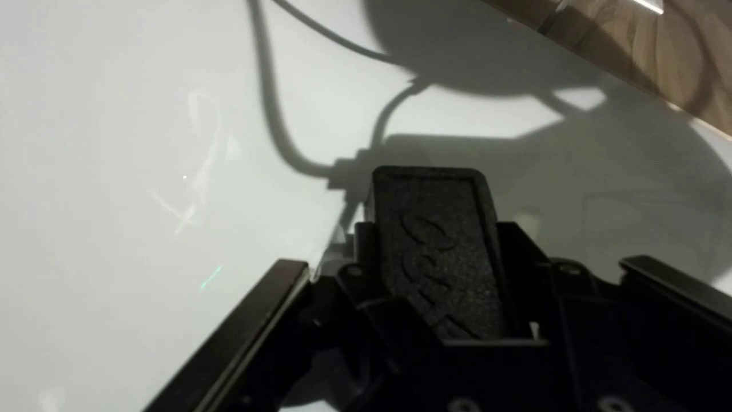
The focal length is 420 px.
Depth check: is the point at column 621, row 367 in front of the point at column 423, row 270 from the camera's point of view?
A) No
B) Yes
B)
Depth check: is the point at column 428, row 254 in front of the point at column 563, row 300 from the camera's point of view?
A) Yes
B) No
B)
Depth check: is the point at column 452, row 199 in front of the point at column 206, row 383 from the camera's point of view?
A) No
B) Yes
A)
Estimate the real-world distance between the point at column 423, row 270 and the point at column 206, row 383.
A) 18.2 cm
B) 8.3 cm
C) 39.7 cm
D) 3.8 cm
B)
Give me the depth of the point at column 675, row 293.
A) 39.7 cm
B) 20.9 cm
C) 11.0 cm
C)
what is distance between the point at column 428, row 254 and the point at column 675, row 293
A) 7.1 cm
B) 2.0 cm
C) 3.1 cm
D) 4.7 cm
A)
